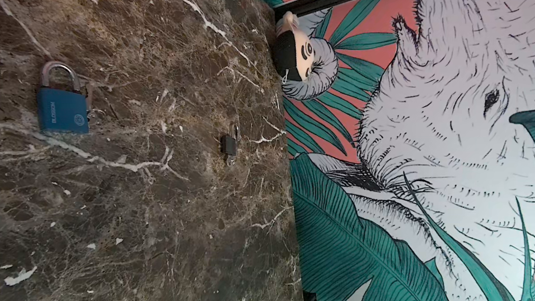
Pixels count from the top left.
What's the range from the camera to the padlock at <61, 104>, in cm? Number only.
27.3
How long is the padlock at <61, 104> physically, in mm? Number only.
64
